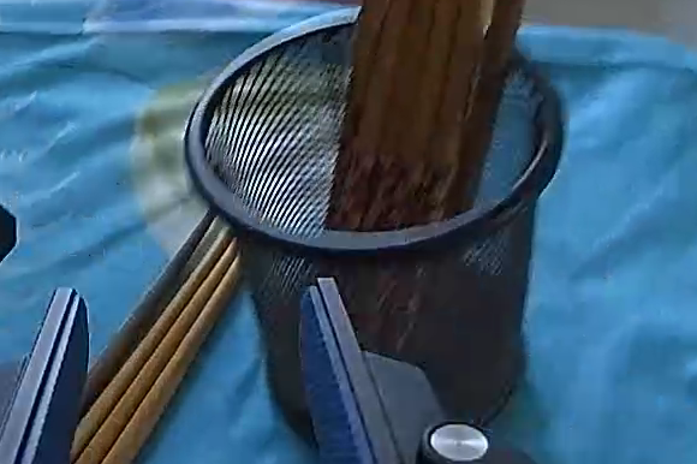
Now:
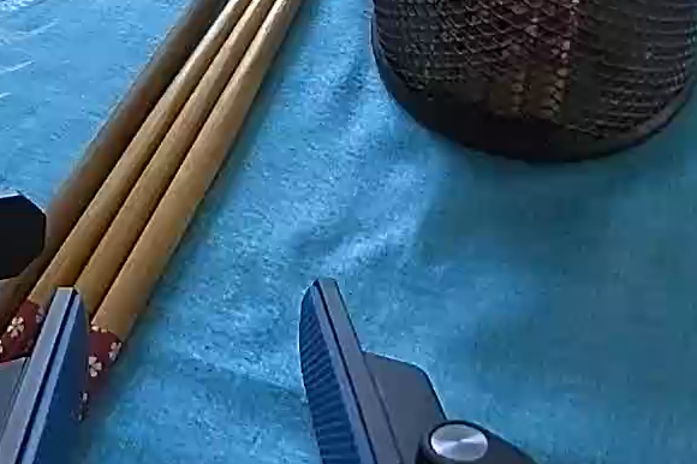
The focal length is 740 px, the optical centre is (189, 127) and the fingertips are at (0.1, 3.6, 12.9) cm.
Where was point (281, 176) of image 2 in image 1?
[186, 452]
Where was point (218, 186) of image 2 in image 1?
[141, 456]
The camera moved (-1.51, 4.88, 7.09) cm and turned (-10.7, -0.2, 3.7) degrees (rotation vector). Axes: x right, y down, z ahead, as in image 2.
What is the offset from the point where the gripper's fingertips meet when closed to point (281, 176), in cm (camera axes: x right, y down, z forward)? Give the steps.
Match in image 1: (186, 452)
Lens distortion: too large to triangulate
Depth by eye ≈ 15.9 cm
Right of the camera = (x - centre x) · depth / focal length = (281 - 189) · 15.9 / 740 = 2.0 cm
Down from the camera = (y - centre y) · depth / focal length = (176 - 127) · 15.9 / 740 = 1.1 cm
From the fingertips = (right, down, depth) - fingertips = (2.0, 1.1, 15.9) - (0.1, 3.6, 12.9) = (1.9, -2.5, 3.0) cm
Is that point where the fingertips would close? no
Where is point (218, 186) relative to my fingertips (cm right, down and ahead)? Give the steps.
Match in image 1: (141, 456)
Lens distortion: too large to triangulate
Depth by eye ≈ 16.3 cm
Right of the camera = (x - centre x) · depth / focal length = (218 - 189) · 16.3 / 740 = 0.6 cm
Down from the camera = (y - centre y) · depth / focal length = (186 - 127) · 16.3 / 740 = 1.3 cm
From the fingertips = (right, down, depth) - fingertips = (0.6, 1.3, 16.3) - (0.1, 3.6, 12.9) = (0.5, -2.3, 3.4) cm
Is that point where the fingertips would close? no
